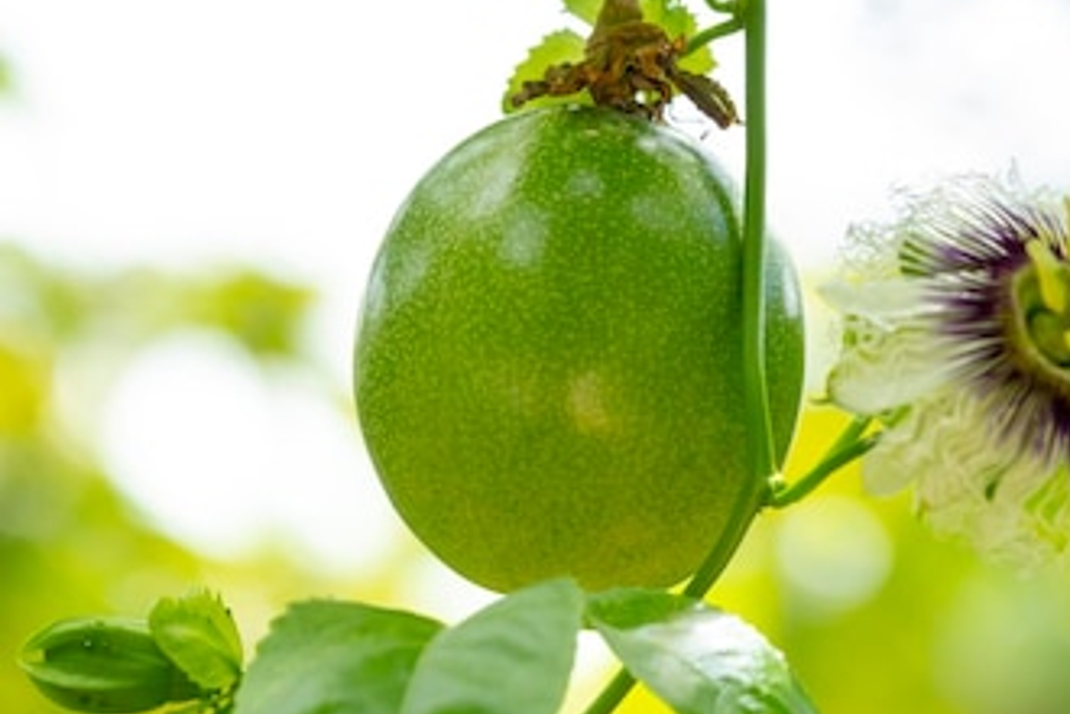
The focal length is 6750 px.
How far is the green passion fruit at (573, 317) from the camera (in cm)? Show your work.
Edge pixels: (552, 103), (552, 580)
True span ~ 6.1 cm
Apparent span = 580 - 103 = 477 px
Depth = focal length * true span / apparent span = 6750 * 6.1 / 477 = 86.3 cm
